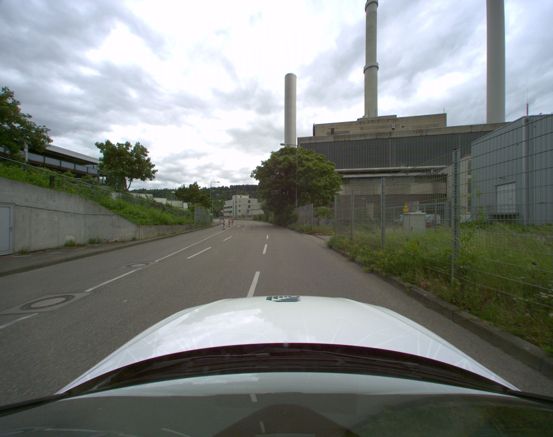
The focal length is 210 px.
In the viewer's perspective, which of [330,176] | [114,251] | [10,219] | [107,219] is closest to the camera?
[10,219]

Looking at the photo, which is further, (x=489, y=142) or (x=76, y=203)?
(x=76, y=203)

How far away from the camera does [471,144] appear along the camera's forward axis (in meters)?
3.39

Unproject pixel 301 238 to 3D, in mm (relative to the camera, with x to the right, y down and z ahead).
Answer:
(1544, 1518, 14756)

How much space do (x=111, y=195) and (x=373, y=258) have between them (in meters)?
17.2

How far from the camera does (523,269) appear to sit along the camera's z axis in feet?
9.29

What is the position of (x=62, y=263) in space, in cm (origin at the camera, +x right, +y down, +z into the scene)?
(-820, 173, 779)

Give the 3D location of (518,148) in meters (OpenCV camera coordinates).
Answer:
(3.13, -0.89, 2.72)

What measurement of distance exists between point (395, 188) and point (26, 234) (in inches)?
563

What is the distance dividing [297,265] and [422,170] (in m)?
4.28

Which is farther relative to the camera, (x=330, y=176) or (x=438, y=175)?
(x=330, y=176)

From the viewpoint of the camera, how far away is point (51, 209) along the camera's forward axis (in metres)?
9.84

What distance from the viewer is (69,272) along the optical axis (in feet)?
21.4

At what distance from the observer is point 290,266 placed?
6.60 metres

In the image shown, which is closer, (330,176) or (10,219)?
(10,219)

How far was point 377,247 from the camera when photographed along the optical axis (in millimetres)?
6591

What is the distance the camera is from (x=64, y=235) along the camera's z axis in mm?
10587

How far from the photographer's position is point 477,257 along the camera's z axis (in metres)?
3.71

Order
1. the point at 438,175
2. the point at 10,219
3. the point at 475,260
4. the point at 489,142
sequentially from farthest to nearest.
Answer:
the point at 10,219 > the point at 438,175 > the point at 475,260 > the point at 489,142

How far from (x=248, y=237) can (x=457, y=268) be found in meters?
14.1

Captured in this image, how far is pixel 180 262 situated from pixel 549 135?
29.2ft

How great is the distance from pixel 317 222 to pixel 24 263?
19.0 meters

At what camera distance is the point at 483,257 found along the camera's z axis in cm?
329
